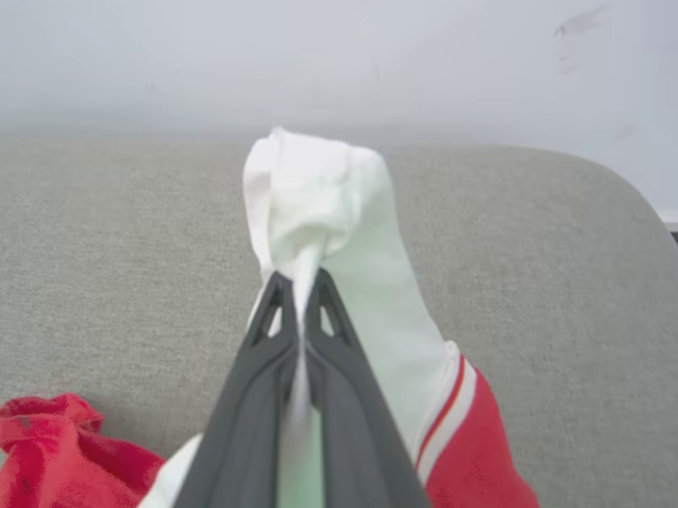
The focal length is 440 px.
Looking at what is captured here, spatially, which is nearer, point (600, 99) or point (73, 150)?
point (73, 150)

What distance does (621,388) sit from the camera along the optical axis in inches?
10.09

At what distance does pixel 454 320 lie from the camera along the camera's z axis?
0.272 metres

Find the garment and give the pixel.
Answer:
[322, 198]

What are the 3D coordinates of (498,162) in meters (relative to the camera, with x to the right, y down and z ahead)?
(0.131, -0.077, 0.375)

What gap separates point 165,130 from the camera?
0.568 metres

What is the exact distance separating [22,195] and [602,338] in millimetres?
424

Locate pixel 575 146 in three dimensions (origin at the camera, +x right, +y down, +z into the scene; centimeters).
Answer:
(30.2, -13.9, 58.4)

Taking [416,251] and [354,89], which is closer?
[416,251]

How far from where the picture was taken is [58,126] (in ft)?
1.846

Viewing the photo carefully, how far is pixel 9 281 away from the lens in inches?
10.56

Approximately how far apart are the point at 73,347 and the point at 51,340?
1.6cm

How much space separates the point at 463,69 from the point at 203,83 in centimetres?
30.4

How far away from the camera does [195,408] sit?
22.8cm

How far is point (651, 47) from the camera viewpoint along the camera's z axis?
1.567ft

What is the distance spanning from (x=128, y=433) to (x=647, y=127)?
649 millimetres

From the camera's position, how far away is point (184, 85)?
516 millimetres

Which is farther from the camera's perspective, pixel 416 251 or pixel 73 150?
pixel 73 150
